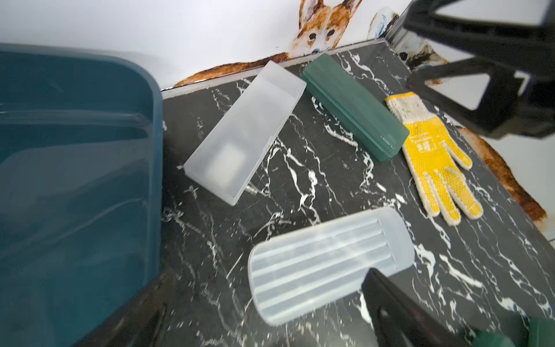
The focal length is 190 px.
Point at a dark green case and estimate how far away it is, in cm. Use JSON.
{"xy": [365, 117], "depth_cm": 30.8}
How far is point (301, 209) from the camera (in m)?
0.26
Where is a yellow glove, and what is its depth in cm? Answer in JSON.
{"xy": [430, 147], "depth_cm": 34.8}
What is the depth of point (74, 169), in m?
0.21
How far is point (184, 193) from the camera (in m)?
0.23
